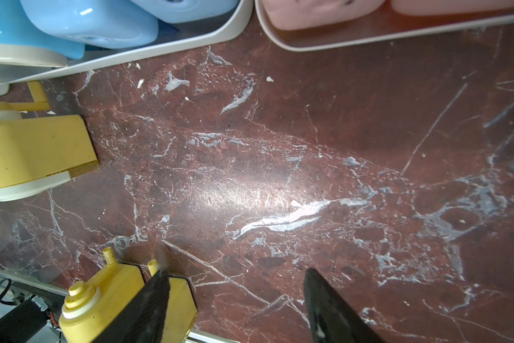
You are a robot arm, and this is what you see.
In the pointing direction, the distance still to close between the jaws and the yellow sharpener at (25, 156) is 9.4 cm.
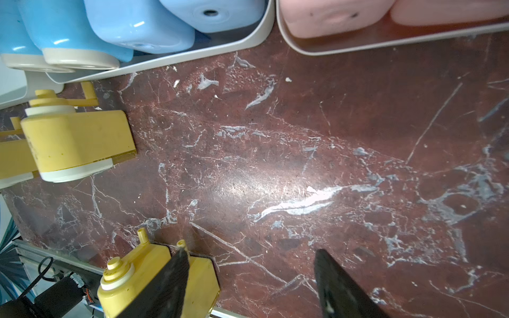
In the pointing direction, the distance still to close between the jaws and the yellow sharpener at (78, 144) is 10.9 cm.
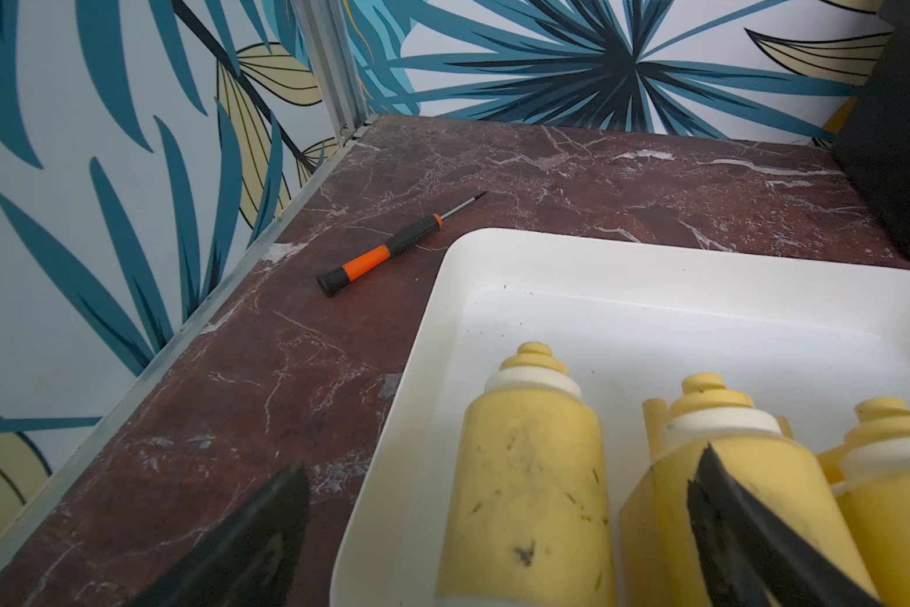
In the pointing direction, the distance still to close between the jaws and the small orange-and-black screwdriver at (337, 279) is 16.1 cm.
